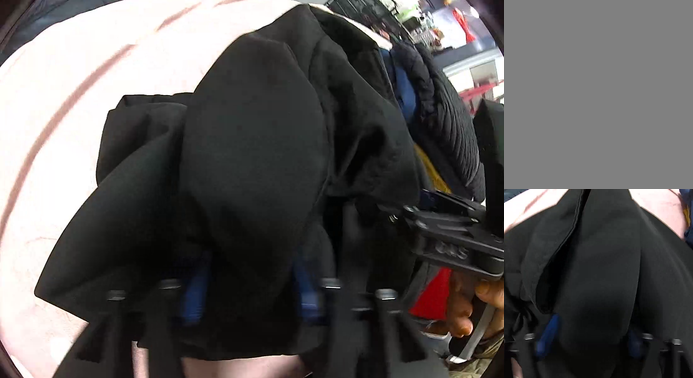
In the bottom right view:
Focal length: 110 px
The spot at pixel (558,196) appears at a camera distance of 0.240 m.
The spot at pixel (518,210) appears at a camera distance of 0.232 m.
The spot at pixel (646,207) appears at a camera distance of 0.231 m.
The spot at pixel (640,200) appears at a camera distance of 0.234 m.
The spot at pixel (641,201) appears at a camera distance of 0.233 m.
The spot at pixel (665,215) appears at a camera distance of 0.230 m.
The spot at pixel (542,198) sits 0.236 m from the camera.
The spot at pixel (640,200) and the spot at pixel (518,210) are 0.392 m apart.
